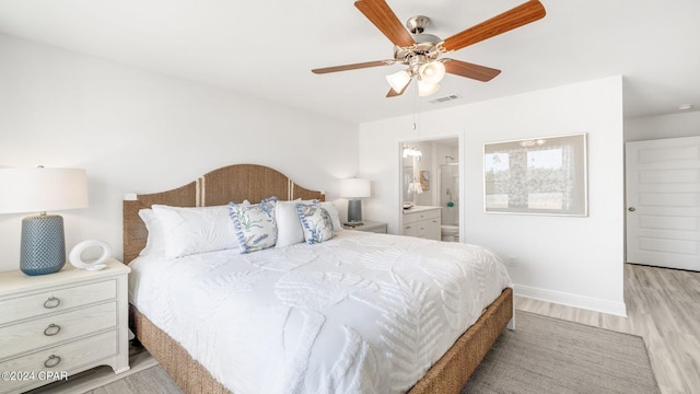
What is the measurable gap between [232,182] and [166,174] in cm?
58

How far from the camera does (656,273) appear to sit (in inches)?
167

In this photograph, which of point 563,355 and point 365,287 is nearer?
point 365,287

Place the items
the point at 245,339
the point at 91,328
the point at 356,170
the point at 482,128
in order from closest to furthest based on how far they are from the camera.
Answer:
the point at 245,339
the point at 91,328
the point at 482,128
the point at 356,170

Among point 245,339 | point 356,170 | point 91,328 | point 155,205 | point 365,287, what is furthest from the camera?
point 356,170

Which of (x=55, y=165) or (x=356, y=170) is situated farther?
(x=356, y=170)

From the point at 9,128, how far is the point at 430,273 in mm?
2922

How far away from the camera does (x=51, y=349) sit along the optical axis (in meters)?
1.79

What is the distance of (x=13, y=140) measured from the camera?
204 centimetres

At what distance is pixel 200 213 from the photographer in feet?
8.10

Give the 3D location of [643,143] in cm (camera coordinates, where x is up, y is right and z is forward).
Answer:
(80, 443, 454)

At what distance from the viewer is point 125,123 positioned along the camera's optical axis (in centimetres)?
249

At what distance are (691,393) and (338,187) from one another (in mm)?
3687

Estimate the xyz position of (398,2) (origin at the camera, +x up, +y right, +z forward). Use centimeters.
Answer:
(108, 27, 168)

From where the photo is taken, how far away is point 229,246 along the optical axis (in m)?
2.45

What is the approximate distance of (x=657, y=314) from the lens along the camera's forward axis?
2.88 metres

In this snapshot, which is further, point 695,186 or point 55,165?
point 695,186

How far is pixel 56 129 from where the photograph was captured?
219 centimetres

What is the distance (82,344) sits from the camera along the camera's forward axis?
6.20ft

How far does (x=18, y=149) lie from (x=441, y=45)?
2854mm

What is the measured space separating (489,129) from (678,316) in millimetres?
2513

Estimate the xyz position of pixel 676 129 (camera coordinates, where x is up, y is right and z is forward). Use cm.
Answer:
(98, 477, 441)

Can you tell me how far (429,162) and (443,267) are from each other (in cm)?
519
